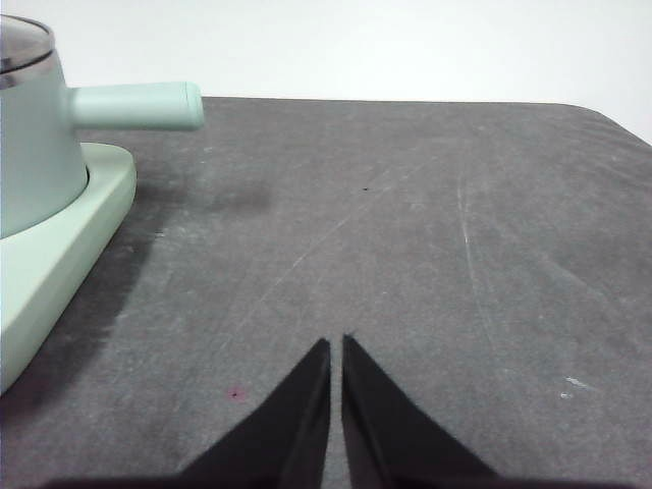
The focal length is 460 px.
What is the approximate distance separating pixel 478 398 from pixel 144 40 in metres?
0.63

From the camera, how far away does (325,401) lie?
0.10 m

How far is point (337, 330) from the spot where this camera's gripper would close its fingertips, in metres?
0.17

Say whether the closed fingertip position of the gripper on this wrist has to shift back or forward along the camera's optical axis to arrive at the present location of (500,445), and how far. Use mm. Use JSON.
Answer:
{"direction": "forward", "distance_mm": 105}

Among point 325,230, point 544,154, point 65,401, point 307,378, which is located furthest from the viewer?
point 544,154

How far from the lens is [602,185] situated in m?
0.48

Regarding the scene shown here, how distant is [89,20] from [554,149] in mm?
627

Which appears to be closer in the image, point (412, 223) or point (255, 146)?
point (412, 223)

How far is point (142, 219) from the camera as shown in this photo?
0.39m

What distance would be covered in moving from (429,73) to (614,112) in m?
0.29

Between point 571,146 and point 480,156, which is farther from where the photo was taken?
point 571,146

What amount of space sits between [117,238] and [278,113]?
328 millimetres

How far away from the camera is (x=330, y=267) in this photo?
344 mm

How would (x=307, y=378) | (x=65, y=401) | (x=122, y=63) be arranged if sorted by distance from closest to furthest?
(x=307, y=378) < (x=65, y=401) < (x=122, y=63)

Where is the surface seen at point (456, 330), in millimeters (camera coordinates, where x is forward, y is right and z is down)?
(294, 78, 56)

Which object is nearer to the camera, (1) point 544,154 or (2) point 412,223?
(2) point 412,223

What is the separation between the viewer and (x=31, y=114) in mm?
256

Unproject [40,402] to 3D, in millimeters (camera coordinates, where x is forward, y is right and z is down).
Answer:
(238, -152, 83)

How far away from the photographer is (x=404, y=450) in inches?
2.83

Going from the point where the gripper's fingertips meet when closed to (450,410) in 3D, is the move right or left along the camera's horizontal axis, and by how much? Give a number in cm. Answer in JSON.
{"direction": "right", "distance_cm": 6.1}

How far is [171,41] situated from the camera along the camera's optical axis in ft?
2.08

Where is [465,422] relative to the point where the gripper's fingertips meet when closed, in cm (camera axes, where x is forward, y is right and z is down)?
(11.5, 6.6, 6.3)

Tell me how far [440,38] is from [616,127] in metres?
0.27

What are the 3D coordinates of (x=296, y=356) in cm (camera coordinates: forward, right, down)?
(27.1, -2.2, 6.7)

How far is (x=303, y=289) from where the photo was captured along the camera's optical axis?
32.1cm

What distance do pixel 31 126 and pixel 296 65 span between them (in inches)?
17.92

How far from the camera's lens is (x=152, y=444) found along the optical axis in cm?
22.2
